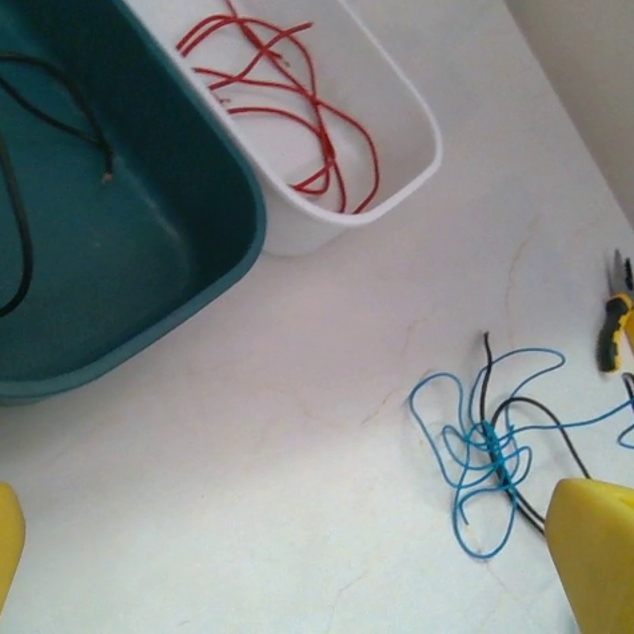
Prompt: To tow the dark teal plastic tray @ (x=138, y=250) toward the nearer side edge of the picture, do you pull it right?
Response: No

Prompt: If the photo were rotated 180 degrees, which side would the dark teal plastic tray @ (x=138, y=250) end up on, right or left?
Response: Right

